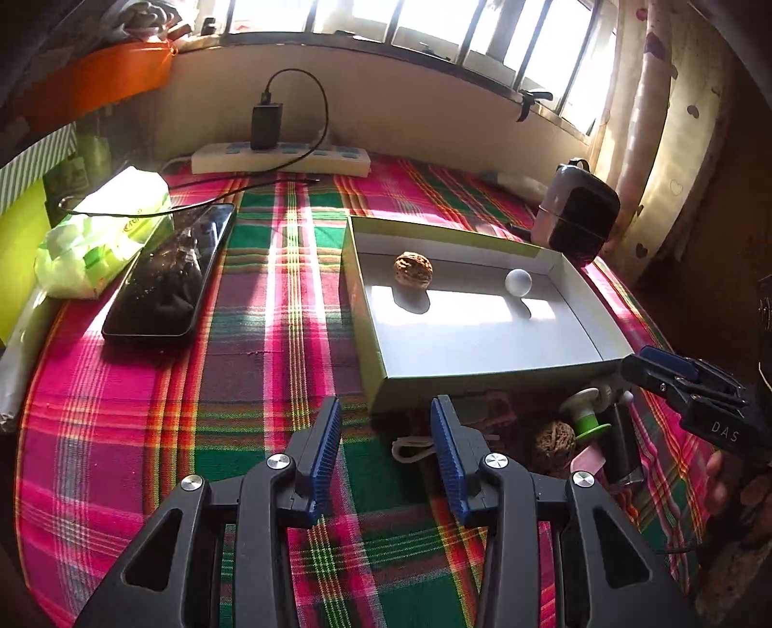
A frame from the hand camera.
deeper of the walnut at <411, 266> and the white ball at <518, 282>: The white ball
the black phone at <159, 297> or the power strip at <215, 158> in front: The black phone
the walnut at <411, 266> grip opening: 2.9 cm
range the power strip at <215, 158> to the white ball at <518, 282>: 39.7 cm
